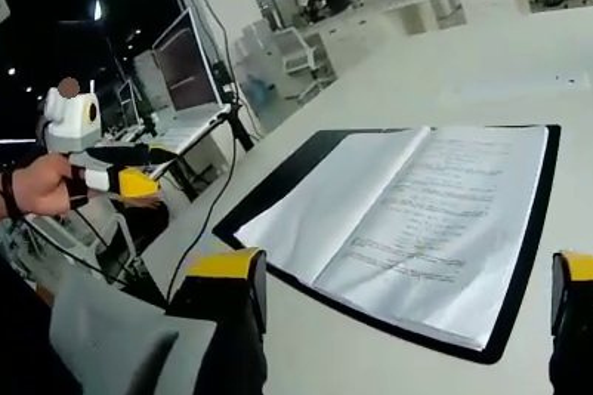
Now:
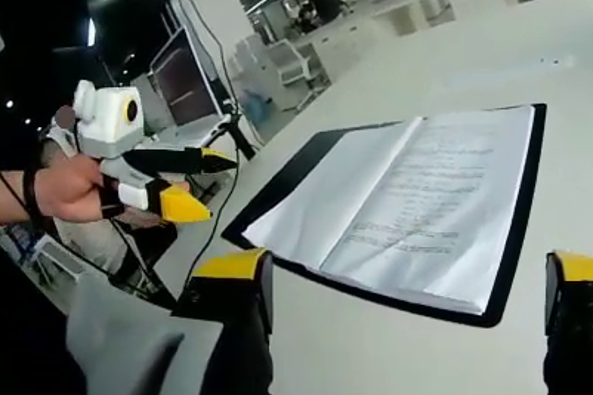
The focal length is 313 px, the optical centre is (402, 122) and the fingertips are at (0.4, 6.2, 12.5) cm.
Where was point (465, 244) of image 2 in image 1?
[470, 274]
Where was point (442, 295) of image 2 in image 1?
[443, 328]
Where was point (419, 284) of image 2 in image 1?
[419, 314]
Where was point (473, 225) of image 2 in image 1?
[480, 253]
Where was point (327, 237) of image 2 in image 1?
[323, 249]
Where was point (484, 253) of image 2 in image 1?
[489, 287]
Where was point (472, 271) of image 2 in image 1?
[476, 305]
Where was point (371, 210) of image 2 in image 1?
[371, 226]
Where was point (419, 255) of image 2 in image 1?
[420, 281]
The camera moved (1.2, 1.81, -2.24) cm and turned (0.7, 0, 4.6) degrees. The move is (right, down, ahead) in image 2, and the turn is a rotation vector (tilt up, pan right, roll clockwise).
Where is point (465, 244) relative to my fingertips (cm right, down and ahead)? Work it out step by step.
Match in image 1: (470, 274)
Lens distortion: too large to triangulate
Depth by eye ~ 25.8 cm
Right of the camera ~ 5.5 cm
Down from the camera ~ 10.9 cm
Offset = (right, down, depth) - fingertips = (5.5, 10.9, 25.8) - (0.4, 6.2, 12.5) = (5.1, 4.7, 13.3) cm
Would closing now pinch that exact spot? no
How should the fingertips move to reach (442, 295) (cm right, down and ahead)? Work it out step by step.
Match in image 1: (443, 328)
Lens distortion: too large to triangulate
Depth by eye ~ 21.9 cm
Right of the camera ~ 3.2 cm
Down from the camera ~ 13.7 cm
Offset = (right, down, depth) - fingertips = (3.2, 13.7, 21.9) - (0.4, 6.2, 12.5) = (2.8, 7.5, 9.4) cm
Would closing now pinch that exact spot? no
